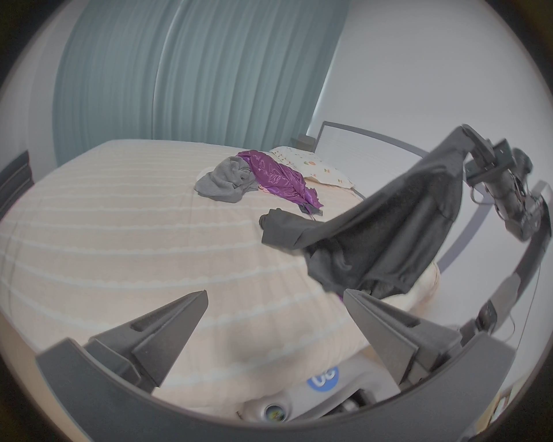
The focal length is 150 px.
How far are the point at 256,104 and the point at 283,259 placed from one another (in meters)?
1.62

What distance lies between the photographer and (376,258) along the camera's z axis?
236mm

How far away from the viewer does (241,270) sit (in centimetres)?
28.7

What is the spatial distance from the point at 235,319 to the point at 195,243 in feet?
0.60

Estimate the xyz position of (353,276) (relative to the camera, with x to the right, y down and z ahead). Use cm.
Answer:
(16.1, 11.5, 27.7)

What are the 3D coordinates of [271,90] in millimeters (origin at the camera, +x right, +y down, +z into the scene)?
(-49, -1348, 1231)

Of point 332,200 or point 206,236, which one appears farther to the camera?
point 332,200

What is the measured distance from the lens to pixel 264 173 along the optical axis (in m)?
0.58

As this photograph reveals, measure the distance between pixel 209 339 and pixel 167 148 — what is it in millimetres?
1094

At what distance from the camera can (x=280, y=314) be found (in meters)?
0.23

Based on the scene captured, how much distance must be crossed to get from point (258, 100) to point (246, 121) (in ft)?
0.83

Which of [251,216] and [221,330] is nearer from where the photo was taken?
[221,330]

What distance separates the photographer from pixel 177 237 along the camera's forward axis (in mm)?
298

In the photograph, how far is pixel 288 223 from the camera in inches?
13.86

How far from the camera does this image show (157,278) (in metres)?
0.21

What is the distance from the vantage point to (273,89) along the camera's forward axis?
122.9cm

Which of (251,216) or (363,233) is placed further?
(251,216)

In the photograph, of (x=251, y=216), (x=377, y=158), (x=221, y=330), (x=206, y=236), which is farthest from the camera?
(x=377, y=158)

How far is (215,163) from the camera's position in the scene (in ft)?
2.47

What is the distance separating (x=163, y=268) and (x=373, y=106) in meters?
1.43

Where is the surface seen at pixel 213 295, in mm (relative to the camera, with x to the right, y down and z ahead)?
(-107, 128, 228)

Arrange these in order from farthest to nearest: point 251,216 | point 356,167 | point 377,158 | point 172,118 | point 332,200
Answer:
1. point 172,118
2. point 356,167
3. point 377,158
4. point 332,200
5. point 251,216

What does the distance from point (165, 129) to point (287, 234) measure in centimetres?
170.0
